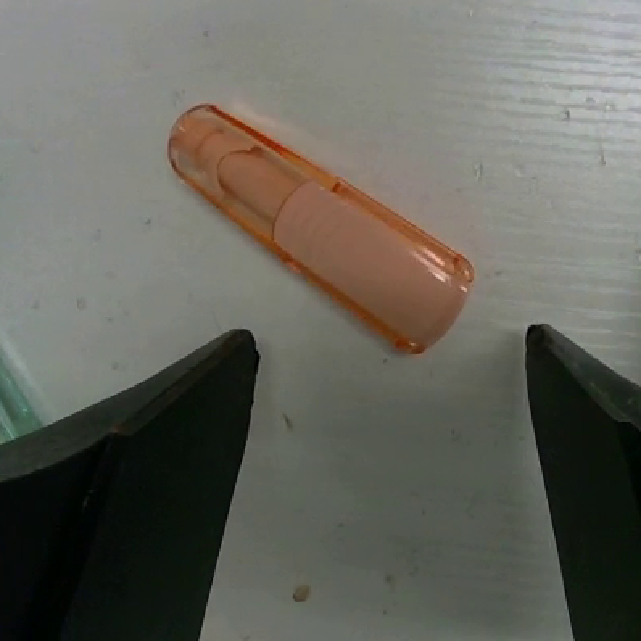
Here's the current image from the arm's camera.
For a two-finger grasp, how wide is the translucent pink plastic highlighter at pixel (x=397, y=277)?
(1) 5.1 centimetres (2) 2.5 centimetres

2

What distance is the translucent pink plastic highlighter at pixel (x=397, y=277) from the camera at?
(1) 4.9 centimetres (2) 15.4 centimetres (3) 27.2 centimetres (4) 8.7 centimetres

2

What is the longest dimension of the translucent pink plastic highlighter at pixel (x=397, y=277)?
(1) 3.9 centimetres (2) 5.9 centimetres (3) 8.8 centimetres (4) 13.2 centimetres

3

